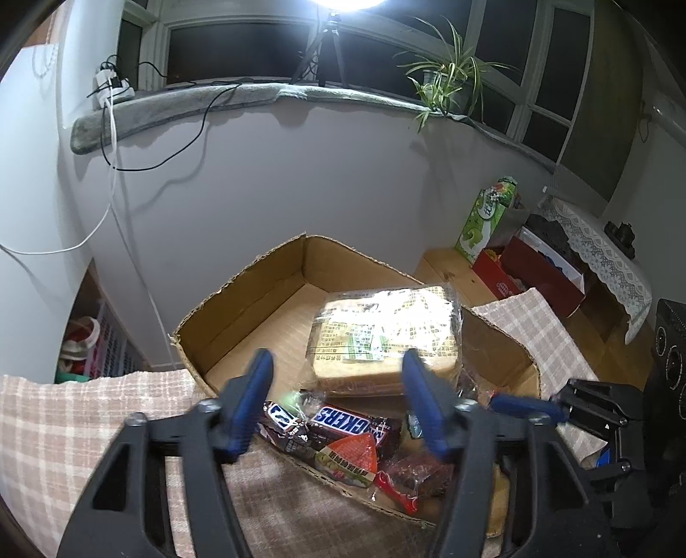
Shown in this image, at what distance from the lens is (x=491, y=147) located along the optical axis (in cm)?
62.6

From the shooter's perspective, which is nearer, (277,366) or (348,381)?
(348,381)

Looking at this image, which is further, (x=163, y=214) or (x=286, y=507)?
(x=163, y=214)

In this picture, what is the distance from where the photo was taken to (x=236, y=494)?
0.440ft

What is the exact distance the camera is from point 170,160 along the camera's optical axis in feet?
1.277

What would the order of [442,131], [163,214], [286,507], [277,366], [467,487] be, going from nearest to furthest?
[467,487] < [286,507] < [277,366] < [163,214] < [442,131]

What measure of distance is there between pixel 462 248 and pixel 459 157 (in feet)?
1.142

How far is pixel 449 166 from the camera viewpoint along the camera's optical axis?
63.6 cm

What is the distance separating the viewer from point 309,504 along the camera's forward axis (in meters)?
0.139

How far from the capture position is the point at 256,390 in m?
0.088

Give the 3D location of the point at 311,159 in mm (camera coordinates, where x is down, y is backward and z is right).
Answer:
(-264, -504, -57)

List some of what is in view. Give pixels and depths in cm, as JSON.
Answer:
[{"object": "green carton", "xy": [487, 219], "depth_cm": 74.4}, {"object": "red box", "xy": [532, 271], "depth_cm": 64.4}, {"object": "open cardboard box", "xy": [240, 309], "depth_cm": 21.6}, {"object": "plant", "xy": [446, 82], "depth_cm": 41.3}]

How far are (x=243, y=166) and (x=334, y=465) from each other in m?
0.511

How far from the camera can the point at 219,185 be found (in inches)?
18.48

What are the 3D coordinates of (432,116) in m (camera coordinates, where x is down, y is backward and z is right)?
(-0.406, -0.511, 0.228)

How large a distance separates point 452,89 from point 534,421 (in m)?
0.607

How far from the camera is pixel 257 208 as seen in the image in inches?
21.17

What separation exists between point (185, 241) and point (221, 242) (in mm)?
87
